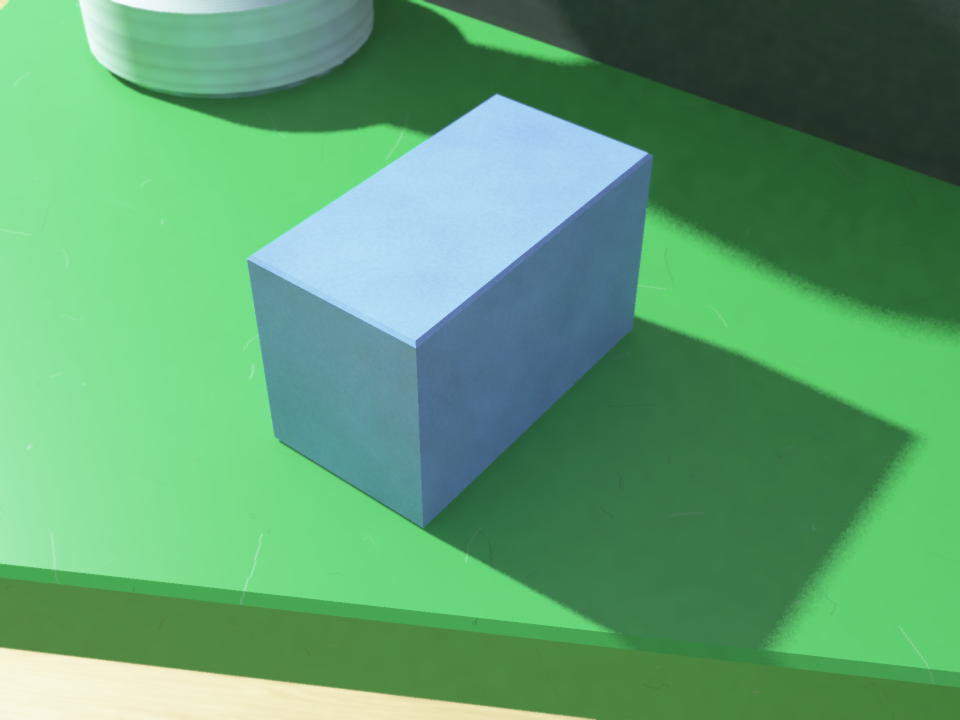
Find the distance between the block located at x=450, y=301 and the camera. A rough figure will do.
roughly 23 cm
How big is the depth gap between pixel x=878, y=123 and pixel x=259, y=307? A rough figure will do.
roughly 11 cm
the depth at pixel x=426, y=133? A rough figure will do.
roughly 37 cm
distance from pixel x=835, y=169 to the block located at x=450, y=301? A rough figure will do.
roughly 18 cm
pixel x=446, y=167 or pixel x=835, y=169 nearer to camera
pixel x=446, y=167
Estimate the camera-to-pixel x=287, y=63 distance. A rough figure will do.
roughly 38 cm
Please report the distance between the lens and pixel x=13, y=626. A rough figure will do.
roughly 26 cm
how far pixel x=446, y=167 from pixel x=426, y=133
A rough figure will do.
roughly 11 cm
